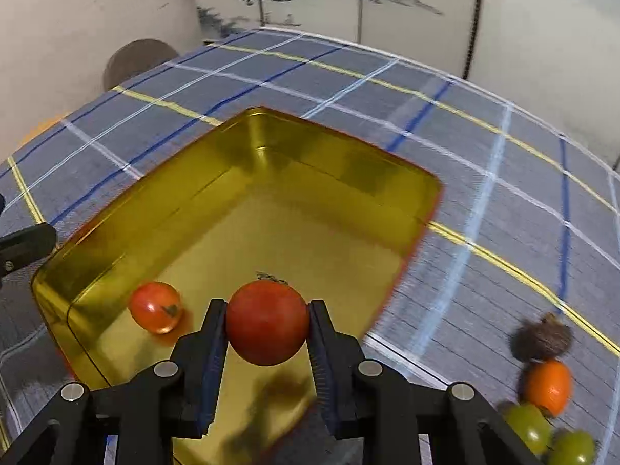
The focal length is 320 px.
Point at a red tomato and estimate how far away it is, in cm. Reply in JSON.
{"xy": [266, 315], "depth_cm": 10.0}
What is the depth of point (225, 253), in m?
0.225
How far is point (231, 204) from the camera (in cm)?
25.5
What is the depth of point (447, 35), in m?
0.624
